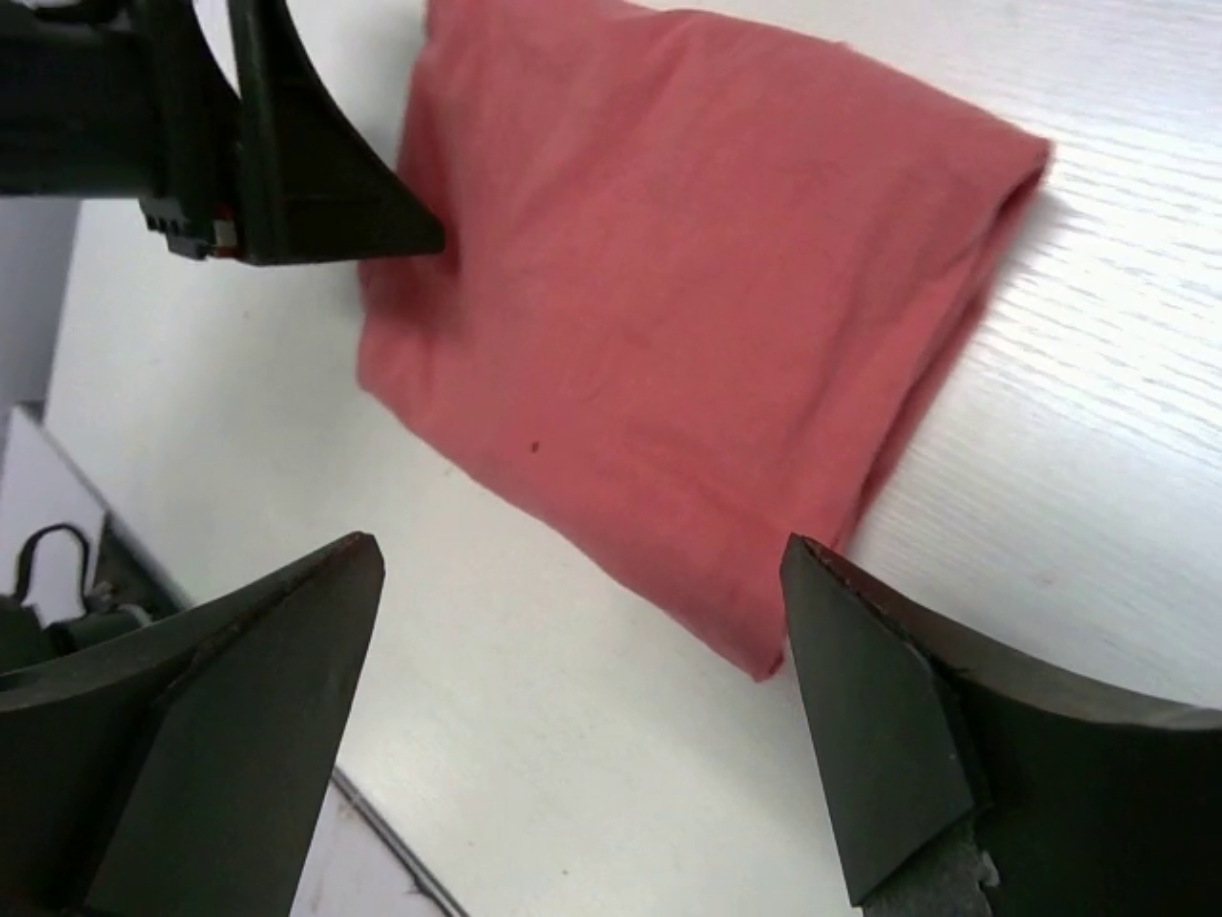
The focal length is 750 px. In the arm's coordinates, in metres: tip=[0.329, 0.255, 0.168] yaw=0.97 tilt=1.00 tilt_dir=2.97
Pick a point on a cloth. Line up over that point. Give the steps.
Cloth: pixel (684, 329)
Where the gripper would land: (803, 515)
Gap right in the picture ≈ -0.046 m
Gap up in the picture ≈ 0.068 m
Picture right, in the arm's axes = (cos(yaw), sin(yaw)) = (cos(0.97), sin(0.97)) = (0.565, 0.825)
Picture up, in the arm's axes = (-sin(yaw), cos(yaw)) = (-0.825, 0.565)
Move = gap right × picture right + gap up × picture up = -0.046 × (0.565, 0.825) + 0.068 × (-0.825, 0.565) = (-0.082, 0.000) m
Target = tip + move = (0.329, 0.255) + (-0.082, 0.000) = (0.247, 0.255) m
Length of the move = √((-0.082)² + 0.000²) = 0.082 m
Already lined up (within 0.02 m)? 0.082 ≥ 0.02, so no
